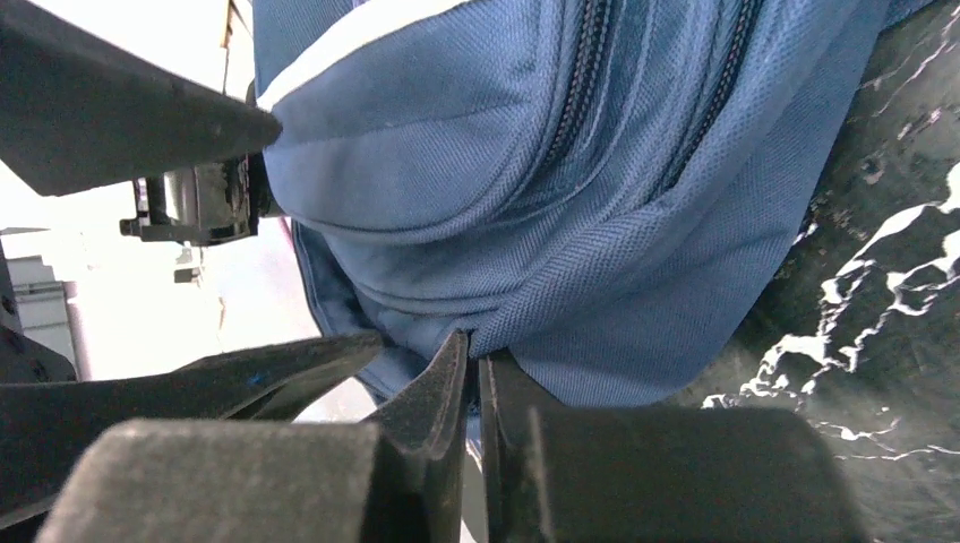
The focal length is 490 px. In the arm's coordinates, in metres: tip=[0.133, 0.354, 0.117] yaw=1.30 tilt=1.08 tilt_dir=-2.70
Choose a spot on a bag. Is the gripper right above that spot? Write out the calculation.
Bag: pixel (545, 157)
Going straight down, the gripper lands at: (455, 334)
Gap right in the image ≈ 0.035 m
Gap up in the image ≈ 0.049 m
Image right, in the arm's axes = (cos(yaw), sin(yaw)) = (cos(1.30), sin(1.30)) = (0.267, 0.964)
Image up, in the arm's axes = (-sin(yaw), cos(yaw)) = (-0.964, 0.267)
Move = gap right × image right + gap up × image up = 0.035 × (0.267, 0.964) + 0.049 × (-0.964, 0.267) = (-0.038, 0.047) m
New position = tip + move = (0.133, 0.354) + (-0.038, 0.047) = (0.095, 0.401) m
Distance to move = √((-0.038)² + 0.047²) = 0.060 m
Lined up (within 0.02 m)? 0.060 ≥ 0.02, so no
